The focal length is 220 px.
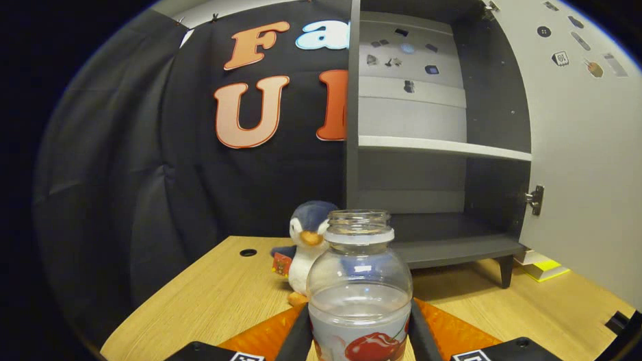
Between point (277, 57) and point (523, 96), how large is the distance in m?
0.88

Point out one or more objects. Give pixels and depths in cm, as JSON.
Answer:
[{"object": "toy penguin", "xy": [303, 244], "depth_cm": 38.2}, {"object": "cabinet", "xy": [428, 162], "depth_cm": 56.3}]

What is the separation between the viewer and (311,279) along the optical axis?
11.4 centimetres

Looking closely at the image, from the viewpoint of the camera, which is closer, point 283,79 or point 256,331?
point 256,331

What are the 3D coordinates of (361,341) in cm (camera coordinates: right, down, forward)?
(1.6, 9.5, 8.5)

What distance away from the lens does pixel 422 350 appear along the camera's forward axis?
6.7cm

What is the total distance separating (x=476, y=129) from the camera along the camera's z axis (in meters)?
0.50

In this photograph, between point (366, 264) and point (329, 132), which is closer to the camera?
point (366, 264)

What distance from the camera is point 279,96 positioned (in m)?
0.80

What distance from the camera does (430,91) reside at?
56.3cm

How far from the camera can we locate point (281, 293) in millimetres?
448

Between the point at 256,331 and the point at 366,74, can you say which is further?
the point at 366,74

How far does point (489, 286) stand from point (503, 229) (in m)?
0.16

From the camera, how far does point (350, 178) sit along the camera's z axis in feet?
1.03

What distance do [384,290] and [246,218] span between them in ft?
2.78

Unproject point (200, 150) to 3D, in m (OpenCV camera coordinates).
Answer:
(-0.532, -0.163, 0.861)

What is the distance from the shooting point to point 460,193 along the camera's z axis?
56.1 centimetres

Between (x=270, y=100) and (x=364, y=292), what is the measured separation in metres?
0.85
